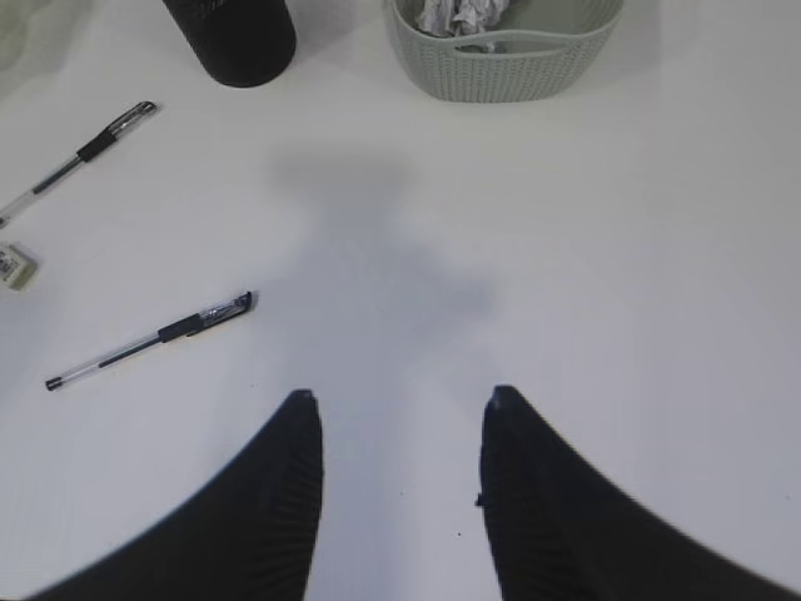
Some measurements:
range to the eraser from gripper tips: 42.5 cm
the basket at (548, 40) lateral displacement: right 10.0 cm
gripper advance to level with the pen at (215, 316): 28.3 cm
the pen at (215, 316) left/right from fingers: left 12.1 cm
